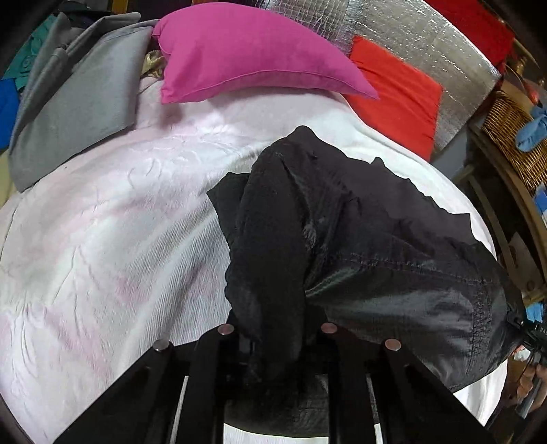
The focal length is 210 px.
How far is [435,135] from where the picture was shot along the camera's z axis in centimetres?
66.7

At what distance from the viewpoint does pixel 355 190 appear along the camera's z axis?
228mm

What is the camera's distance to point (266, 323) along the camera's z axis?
7.4 cm

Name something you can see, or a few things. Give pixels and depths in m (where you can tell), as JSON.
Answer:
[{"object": "pink pillow", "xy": [253, 50]}, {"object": "silver foil panel", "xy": [428, 37]}, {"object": "white bedspread", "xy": [102, 239], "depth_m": 0.165}, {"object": "red cushion", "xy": [397, 92], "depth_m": 0.502}, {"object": "wicker basket", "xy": [511, 135]}]

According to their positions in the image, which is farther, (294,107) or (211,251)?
(294,107)

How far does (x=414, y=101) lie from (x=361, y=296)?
72.6cm

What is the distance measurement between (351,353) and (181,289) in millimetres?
147

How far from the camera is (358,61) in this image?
50.2 cm

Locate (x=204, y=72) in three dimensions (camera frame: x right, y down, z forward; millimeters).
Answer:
(-84, -185, 200)

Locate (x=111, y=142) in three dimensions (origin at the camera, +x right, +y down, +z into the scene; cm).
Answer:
(-25.6, -13.1, 24.2)

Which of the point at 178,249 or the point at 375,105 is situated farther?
the point at 375,105

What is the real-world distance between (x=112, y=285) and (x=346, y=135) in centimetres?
43.2

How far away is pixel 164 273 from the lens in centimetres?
16.4

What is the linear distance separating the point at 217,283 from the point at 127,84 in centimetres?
34.2

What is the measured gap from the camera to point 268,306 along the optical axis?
7.9 cm

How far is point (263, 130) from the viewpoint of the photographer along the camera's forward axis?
339 mm

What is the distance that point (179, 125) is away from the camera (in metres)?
0.316

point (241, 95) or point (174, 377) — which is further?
point (241, 95)
